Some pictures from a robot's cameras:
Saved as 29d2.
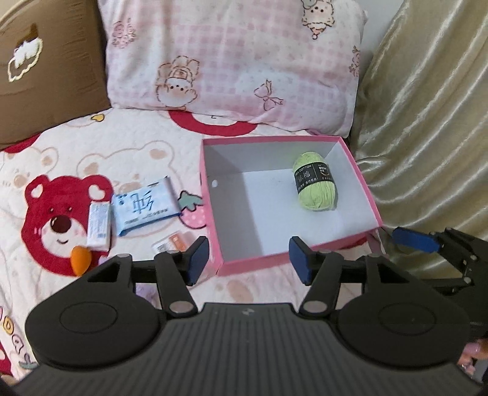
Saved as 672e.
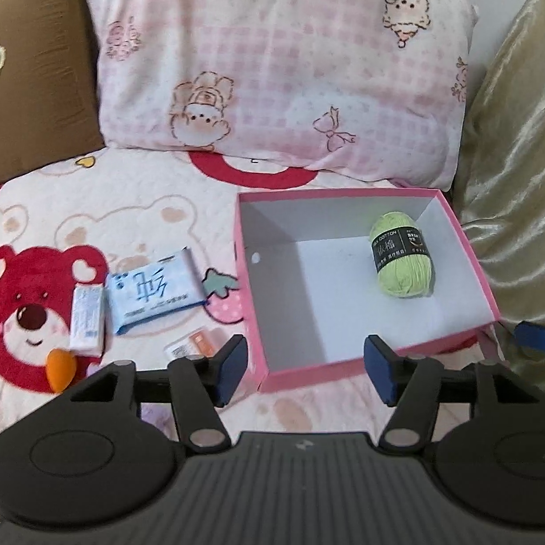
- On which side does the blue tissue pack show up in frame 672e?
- left
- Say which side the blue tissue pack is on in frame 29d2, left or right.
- left
